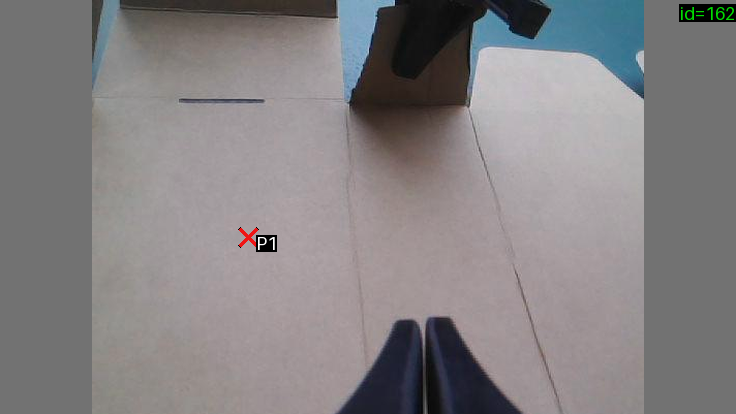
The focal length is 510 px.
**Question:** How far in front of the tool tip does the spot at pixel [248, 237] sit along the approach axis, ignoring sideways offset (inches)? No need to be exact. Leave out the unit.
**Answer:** 8

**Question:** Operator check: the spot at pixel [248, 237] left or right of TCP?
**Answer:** left

